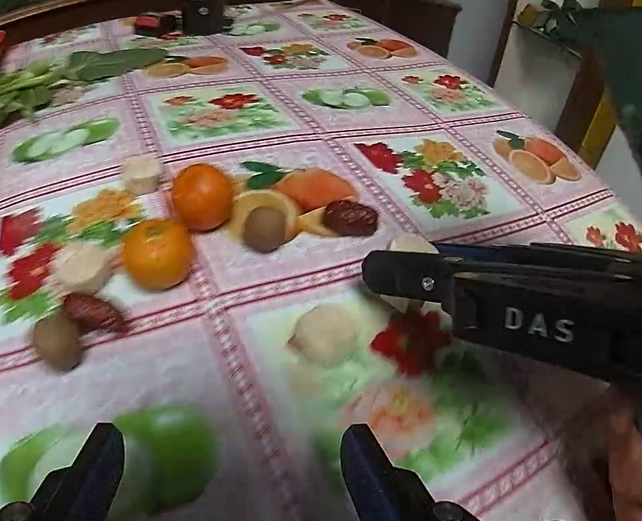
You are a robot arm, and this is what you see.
1. In this picture, how far from the camera is the surface at (572, 359)? I need it in cm. No need to be exact. Format: JSON
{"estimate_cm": 9}
2. What's the distance from my viewpoint to the surface at (246, 108)? I need it in cm. No need to be exact. Format: JSON
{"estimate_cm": 31}
3. What distance is there between the surface at (94, 318) and the surface at (4, 255)? I need it in cm. No need to be exact. Format: JSON
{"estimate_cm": 8}
4. What is the distance between the camera and the surface at (94, 318)? I need it in cm. No need to be exact. Format: JSON
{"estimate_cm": 14}
5. How far apart are the surface at (246, 108) and the surface at (147, 56) in real space, point to point? I need it in cm. No need to be exact. Format: JSON
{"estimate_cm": 17}
6. Is the surface at (147, 56) located more distant from the camera compared to the surface at (444, 24)? Format: JSON
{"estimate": false}
